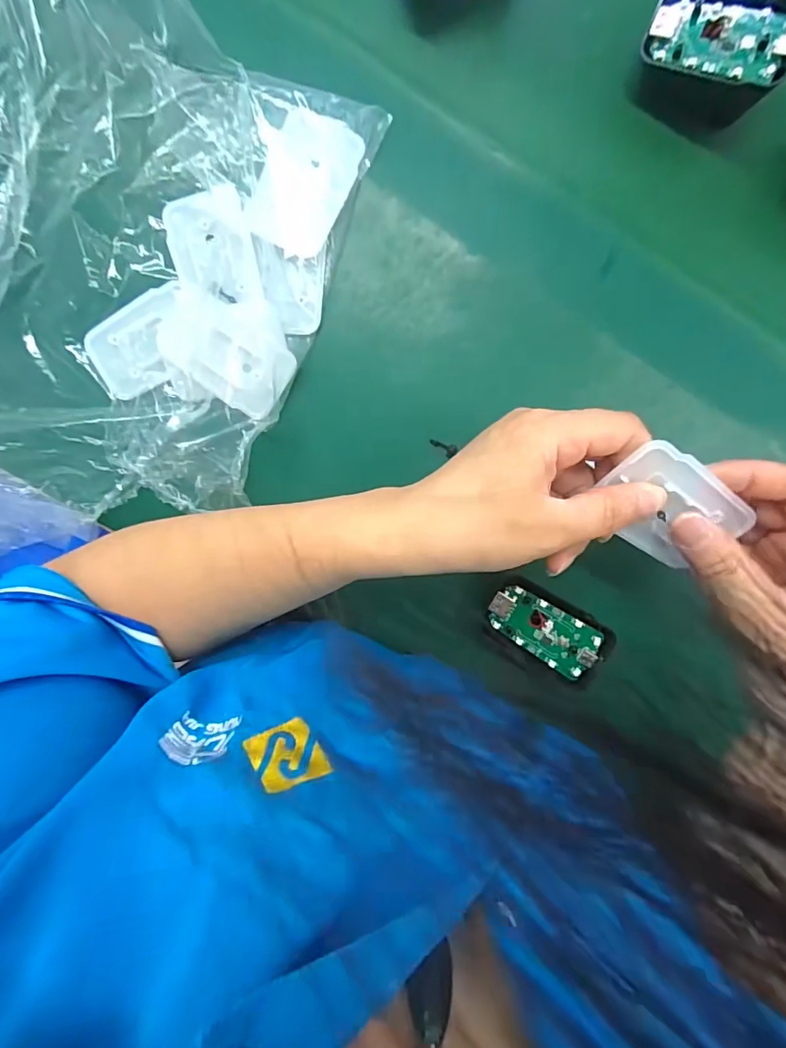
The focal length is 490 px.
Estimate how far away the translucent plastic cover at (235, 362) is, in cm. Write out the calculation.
Edge pixels: (160, 353), (293, 354)
True size ≈ 7.4 cm
Apparent size = sqrt((293 - 160)^2 + (354 - 353)^2) = 133 px
Depth = focal length * true size / apparent size = 490 * 7.4 / 133 = 27.3 cm
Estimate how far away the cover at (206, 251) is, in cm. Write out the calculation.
Edge pixels: (203, 191), (235, 303)
True size ≈ 6.3 cm
Apparent size = sqrt((235 - 203)^2 + (303 - 191)^2) = 116 px
Depth = focal length * true size / apparent size = 490 * 6.3 / 116 = 26.6 cm
